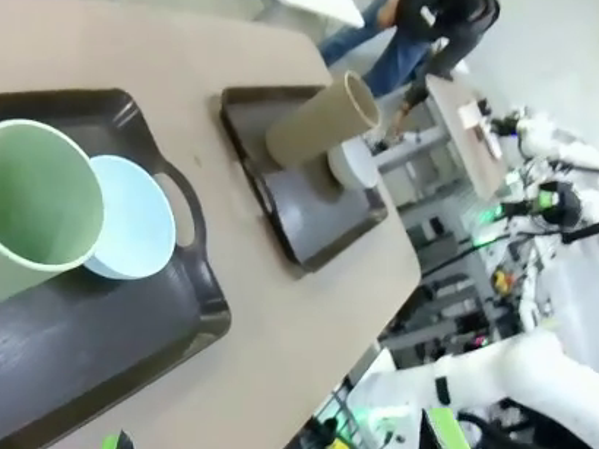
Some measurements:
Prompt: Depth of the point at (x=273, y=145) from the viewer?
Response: approximately 77.8cm

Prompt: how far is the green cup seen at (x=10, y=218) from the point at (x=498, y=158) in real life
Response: approximately 301.1cm

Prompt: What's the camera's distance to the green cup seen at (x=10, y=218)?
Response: approximately 32.3cm

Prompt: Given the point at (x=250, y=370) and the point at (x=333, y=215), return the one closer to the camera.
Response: the point at (x=250, y=370)

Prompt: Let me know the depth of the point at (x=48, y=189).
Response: approximately 30.3cm

